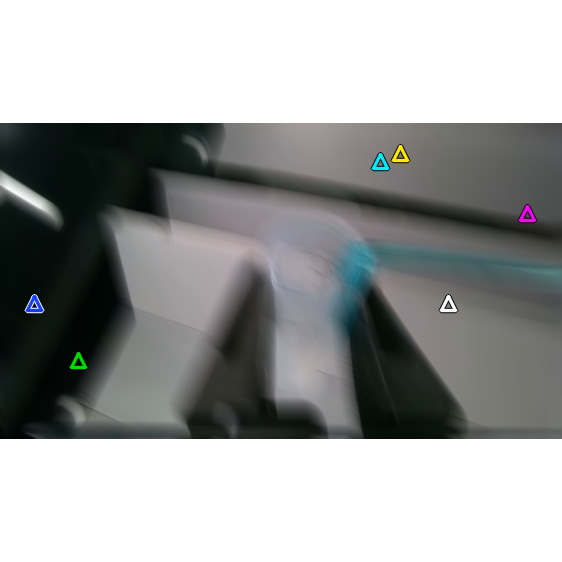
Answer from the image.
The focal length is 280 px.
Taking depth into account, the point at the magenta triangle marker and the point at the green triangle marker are 3.1 metres apart.
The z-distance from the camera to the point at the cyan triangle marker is 1.4 metres.
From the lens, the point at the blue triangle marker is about 2.3 metres away.
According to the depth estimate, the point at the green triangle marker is 2.4 metres from the camera.
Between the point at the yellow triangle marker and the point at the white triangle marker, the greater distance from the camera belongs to the point at the yellow triangle marker.
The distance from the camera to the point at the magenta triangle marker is 1.2 metres.
